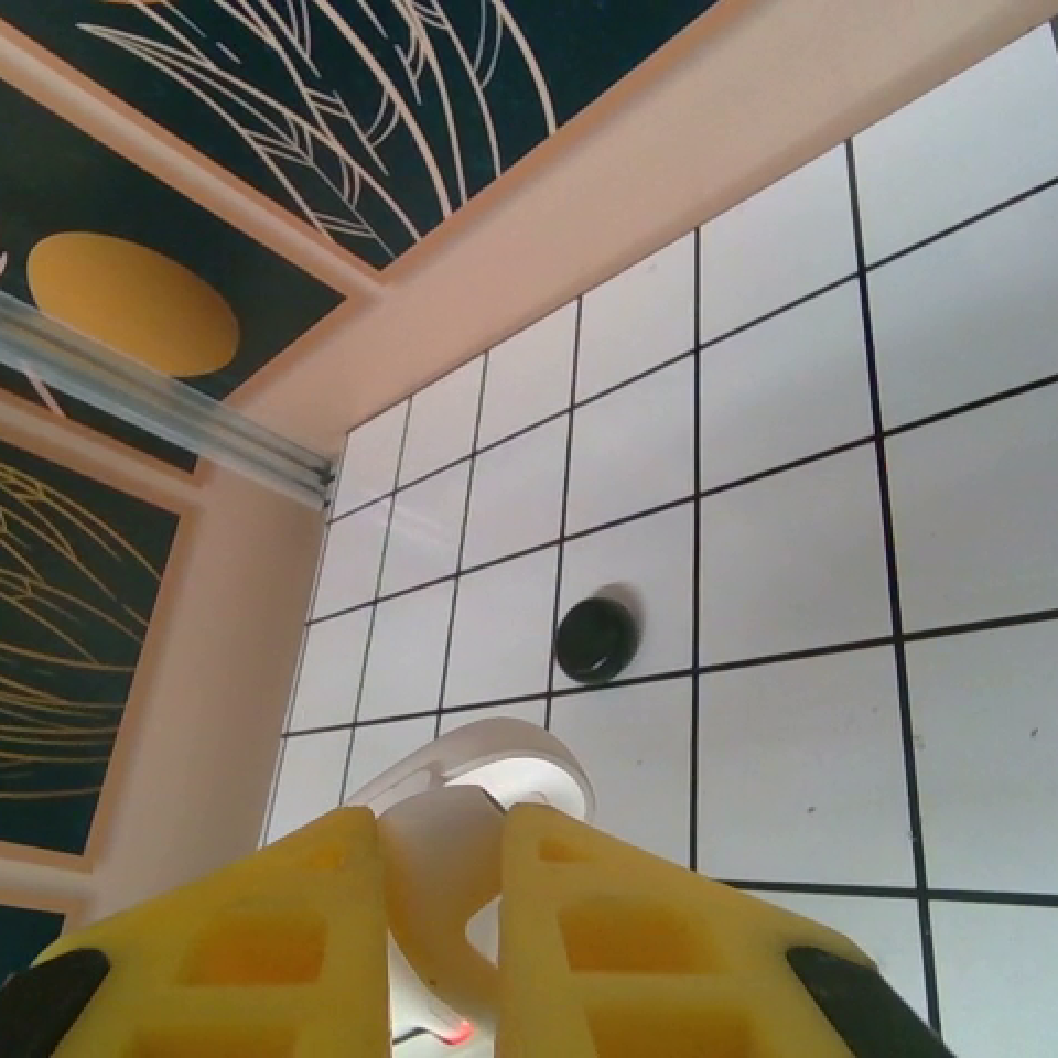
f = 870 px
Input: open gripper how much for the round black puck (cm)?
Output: 5.0 cm
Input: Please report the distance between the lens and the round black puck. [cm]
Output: 47.7 cm
